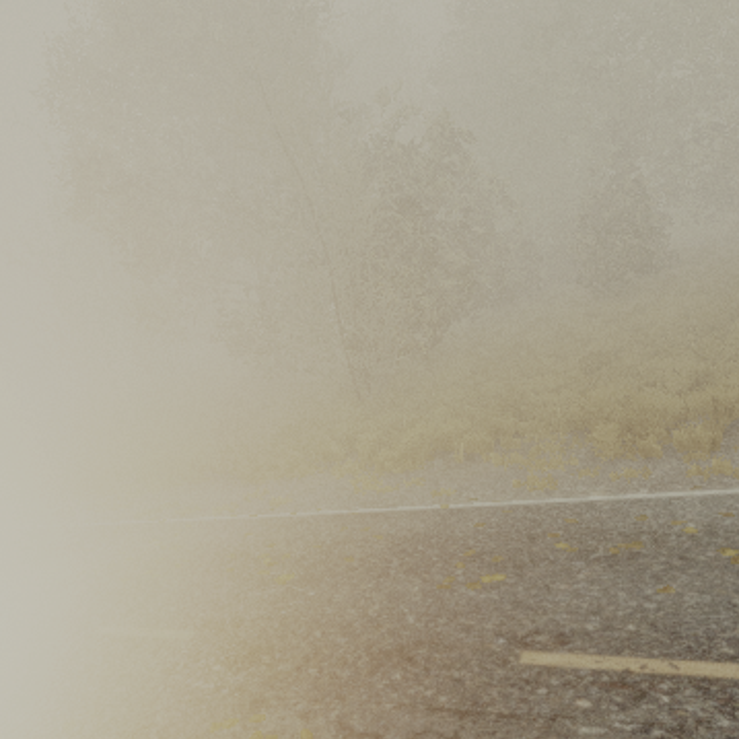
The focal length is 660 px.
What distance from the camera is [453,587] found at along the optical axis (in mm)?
6858

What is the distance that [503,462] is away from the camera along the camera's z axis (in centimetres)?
1107

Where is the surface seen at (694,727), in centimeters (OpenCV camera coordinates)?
(214, 241, 447)

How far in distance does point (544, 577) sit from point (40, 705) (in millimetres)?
5326

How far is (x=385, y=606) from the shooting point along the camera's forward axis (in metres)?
6.70

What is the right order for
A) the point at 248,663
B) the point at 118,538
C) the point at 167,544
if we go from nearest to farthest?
1. the point at 248,663
2. the point at 167,544
3. the point at 118,538

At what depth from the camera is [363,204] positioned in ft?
55.7

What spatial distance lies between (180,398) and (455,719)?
76.8 feet

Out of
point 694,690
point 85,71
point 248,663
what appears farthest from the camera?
point 85,71

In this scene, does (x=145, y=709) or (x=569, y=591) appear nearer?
(x=145, y=709)

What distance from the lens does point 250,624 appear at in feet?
22.3

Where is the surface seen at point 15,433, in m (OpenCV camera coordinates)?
(-15.43, 2.76, 26.59)

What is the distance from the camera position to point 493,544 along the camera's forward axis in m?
7.77

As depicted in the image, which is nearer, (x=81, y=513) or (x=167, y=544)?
(x=167, y=544)

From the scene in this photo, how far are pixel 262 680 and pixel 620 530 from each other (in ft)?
14.0

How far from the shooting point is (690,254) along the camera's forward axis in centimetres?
3056

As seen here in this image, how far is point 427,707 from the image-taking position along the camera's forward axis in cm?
504

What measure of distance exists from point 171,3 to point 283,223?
6884 mm

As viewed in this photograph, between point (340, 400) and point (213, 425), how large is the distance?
397 centimetres

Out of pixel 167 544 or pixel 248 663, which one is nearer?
pixel 248 663

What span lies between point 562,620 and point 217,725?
319cm

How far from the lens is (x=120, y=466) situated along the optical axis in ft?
55.3

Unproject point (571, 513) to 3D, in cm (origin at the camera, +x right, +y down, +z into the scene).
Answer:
(239, 181, 831)
